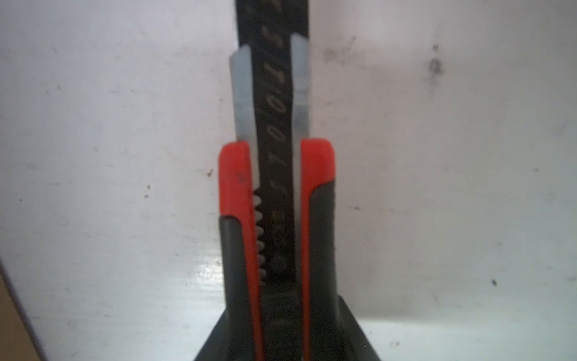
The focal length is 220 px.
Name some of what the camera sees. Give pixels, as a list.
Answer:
- red-and-black utility knife (276, 173)

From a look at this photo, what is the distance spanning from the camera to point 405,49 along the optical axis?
0.245 feet

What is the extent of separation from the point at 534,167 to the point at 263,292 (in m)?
0.105

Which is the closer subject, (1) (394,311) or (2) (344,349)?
(2) (344,349)

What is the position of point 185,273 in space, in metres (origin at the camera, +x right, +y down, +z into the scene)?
(-0.044, 0.038, 0.095)

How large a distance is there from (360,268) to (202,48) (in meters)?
0.099

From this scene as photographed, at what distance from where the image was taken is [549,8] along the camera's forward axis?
0.071 metres

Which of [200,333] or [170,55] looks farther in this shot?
[200,333]

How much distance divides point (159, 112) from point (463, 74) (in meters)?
0.108

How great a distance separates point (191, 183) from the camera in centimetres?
8.6

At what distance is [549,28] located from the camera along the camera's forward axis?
7.2 centimetres

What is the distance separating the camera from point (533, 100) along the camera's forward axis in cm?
7.7

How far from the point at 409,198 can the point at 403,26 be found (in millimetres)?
56

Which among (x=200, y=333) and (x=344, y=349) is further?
(x=200, y=333)

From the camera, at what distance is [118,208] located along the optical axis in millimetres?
89

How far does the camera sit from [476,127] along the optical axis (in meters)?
0.079

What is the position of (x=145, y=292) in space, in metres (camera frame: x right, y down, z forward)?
(-0.063, 0.046, 0.097)

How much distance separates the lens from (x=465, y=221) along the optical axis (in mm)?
86
